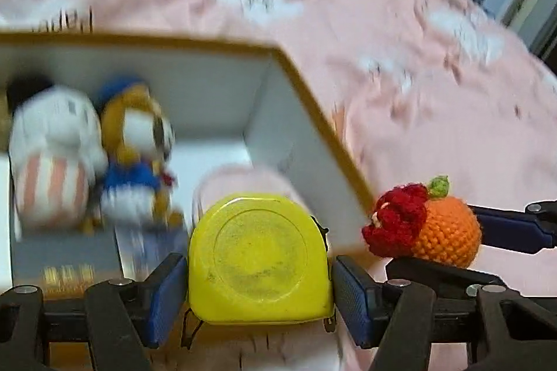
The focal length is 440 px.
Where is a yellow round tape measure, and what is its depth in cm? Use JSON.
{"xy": [256, 266], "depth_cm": 14.0}
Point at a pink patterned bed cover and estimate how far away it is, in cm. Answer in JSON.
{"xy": [425, 87], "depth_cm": 60.1}
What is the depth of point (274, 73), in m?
0.388
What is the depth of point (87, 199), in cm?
30.6
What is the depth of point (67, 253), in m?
0.263
